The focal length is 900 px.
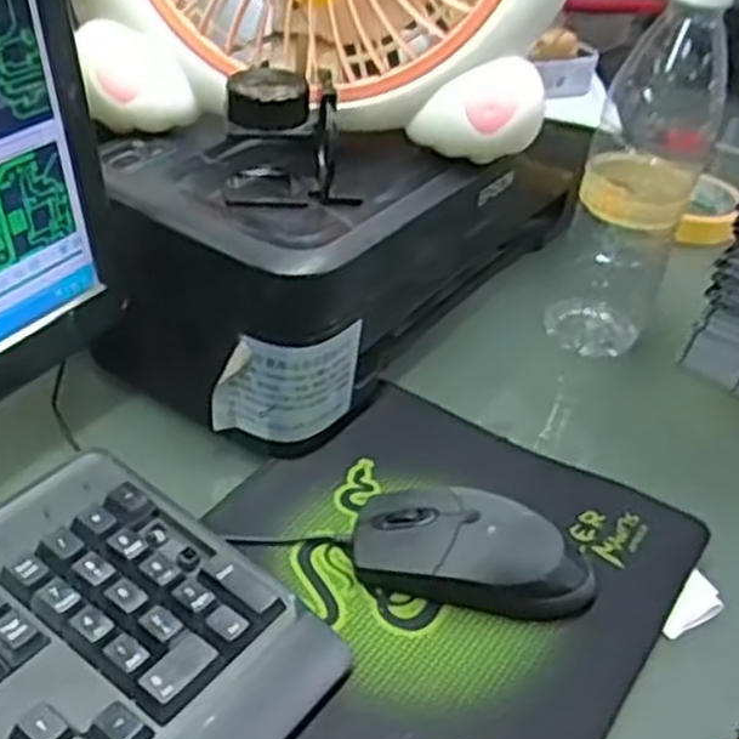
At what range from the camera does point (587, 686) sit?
0.389 metres

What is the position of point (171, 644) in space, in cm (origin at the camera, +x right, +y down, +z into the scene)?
(-7.8, 10.9, 34.3)

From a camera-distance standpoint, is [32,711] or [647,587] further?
[647,587]

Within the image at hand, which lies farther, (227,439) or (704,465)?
(704,465)

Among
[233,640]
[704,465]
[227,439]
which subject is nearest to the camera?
[233,640]

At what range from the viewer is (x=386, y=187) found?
491 mm

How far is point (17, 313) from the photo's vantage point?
1.321 ft

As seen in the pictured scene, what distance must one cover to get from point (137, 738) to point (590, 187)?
40.2 cm

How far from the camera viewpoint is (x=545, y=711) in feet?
1.229

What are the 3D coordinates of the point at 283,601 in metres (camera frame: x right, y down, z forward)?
(-0.037, 0.099, 0.377)

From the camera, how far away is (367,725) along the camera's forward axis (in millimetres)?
361

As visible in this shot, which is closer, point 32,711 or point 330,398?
point 32,711

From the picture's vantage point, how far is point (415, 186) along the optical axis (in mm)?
501

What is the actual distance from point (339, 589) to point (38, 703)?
150mm

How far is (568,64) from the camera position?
1.935 ft

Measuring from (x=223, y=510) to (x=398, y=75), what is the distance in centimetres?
23.1

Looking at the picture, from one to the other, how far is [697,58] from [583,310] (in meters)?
0.164

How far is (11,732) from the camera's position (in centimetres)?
30.5

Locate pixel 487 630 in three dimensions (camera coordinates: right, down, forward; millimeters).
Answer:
(54, 119, 407)

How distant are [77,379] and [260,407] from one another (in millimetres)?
144

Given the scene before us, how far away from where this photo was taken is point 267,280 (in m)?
0.419

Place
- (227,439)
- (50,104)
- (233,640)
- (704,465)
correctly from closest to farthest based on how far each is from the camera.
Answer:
(233,640)
(50,104)
(227,439)
(704,465)

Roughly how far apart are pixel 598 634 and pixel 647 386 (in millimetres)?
258
